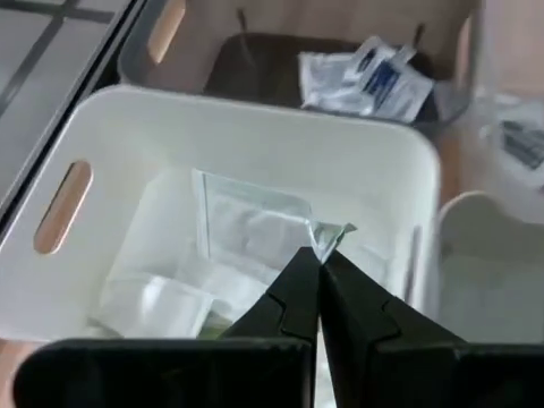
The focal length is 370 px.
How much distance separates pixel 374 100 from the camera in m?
0.26

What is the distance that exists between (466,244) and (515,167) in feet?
0.20

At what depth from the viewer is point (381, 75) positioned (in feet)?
0.86

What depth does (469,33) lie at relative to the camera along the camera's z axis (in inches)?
7.81

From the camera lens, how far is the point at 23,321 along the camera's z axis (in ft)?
0.58

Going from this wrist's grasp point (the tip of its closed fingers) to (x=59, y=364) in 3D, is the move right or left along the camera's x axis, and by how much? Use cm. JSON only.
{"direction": "left", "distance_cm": 3.5}

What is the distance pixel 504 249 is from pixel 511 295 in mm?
26

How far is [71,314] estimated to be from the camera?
213 mm

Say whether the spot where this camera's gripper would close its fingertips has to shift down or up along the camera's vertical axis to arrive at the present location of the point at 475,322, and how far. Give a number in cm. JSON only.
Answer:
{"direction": "down", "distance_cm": 4.8}

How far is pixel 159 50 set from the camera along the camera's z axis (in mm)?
250

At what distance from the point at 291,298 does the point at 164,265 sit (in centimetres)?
18.9

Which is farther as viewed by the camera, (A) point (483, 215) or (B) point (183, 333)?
(B) point (183, 333)

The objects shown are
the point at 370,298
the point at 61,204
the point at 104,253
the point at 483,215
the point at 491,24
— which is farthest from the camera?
the point at 491,24

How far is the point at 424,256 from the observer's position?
144 mm

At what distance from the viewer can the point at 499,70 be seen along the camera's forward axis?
10.47 inches

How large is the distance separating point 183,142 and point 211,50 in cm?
11.2

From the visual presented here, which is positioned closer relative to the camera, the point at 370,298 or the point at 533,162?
the point at 370,298

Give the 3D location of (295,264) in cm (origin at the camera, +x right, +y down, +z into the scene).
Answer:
(0.6, 1.5, 9.2)

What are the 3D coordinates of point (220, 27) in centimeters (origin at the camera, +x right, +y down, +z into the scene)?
(-4.3, -14.7, 30.8)

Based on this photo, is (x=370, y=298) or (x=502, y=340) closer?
(x=370, y=298)

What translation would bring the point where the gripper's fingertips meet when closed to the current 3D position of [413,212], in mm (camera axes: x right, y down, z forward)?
(56, -16, 73)

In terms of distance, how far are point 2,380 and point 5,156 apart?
1499 mm

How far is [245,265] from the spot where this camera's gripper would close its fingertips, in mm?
118

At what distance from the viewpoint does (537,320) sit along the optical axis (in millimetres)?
197

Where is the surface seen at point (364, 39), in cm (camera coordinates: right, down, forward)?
(7.6, -13.5, 29.7)

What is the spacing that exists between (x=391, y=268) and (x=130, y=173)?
0.592 ft

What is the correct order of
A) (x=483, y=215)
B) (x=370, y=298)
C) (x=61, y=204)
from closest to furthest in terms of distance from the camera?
(x=370, y=298) < (x=483, y=215) < (x=61, y=204)
